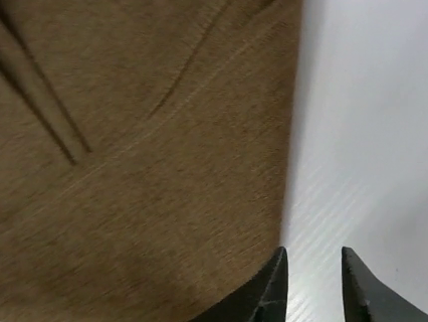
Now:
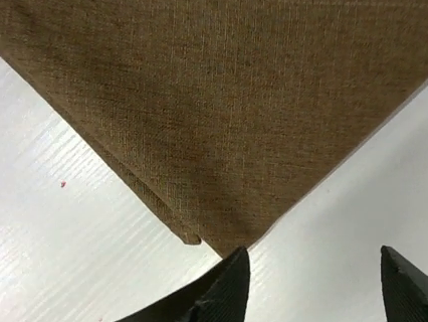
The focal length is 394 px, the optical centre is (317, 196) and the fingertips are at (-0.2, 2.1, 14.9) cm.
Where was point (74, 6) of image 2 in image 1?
[17, 253]
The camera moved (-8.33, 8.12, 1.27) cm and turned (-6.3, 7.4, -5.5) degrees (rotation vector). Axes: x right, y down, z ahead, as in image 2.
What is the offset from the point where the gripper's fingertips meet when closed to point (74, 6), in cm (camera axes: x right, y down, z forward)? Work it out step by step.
Match in image 1: (17, 253)
Lens distortion: small
Corrected for the turn = (17, 253) rotated by (6.3, -7.4, 5.5) degrees = (-73, 179)
Disparity in y = 179 - 6 = 173 px
Pixels from centre = 179 - 196 = -17 px
Depth = (focal length * move down - pixels from centre * move ahead) / disparity = (394 * 8.12 - (-17) * 1.27) / 173 = (3199.28 - (-21.59)) / 173 = 3220.87 / 173 = 18.6 cm
Right of the camera ≈ -11.6 cm
Down from the camera ≈ -9.1 cm
Offset = (right, down, depth) - fingertips = (-11.6, -9.1, 18.6) - (-0.2, 2.1, 14.9) = (-11.4, -11.2, 3.7) cm
If I closed now, would that point be between the fingertips? no
